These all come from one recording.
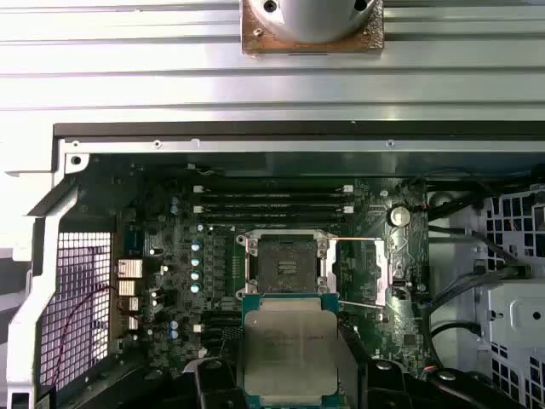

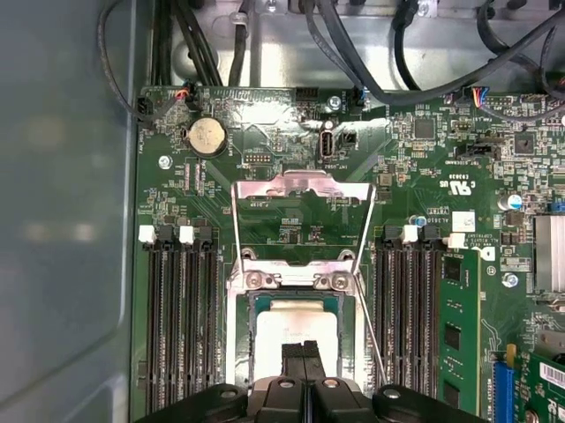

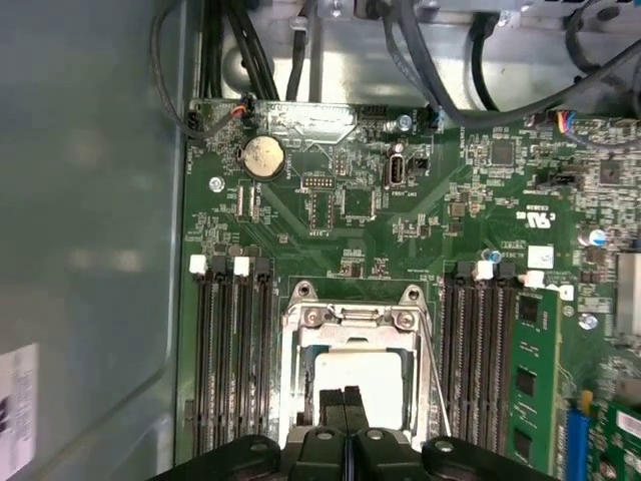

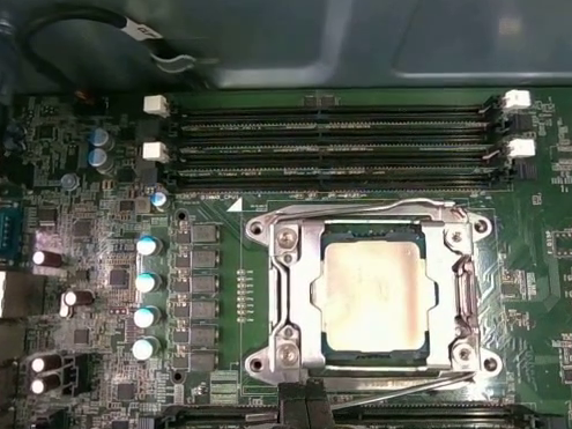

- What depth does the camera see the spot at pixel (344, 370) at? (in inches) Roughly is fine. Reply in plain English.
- Relative to the camera, the spot at pixel (344, 370) sits at a depth of 7 in.
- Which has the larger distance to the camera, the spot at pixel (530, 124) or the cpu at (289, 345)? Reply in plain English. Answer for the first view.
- Between the spot at pixel (530, 124) and the cpu at (289, 345), the more distant from the lens is the spot at pixel (530, 124).
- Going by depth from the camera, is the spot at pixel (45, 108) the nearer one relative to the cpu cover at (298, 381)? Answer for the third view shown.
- yes
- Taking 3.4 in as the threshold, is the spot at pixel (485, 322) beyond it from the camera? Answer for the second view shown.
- yes
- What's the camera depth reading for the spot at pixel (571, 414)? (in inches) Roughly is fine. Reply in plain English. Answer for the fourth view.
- The spot at pixel (571, 414) lies at roughly 7 in from the camera.
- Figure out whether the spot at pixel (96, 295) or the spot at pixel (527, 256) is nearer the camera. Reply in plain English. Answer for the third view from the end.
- Between the spot at pixel (527, 256) and the spot at pixel (96, 295), the one that comes first in depth is the spot at pixel (96, 295).
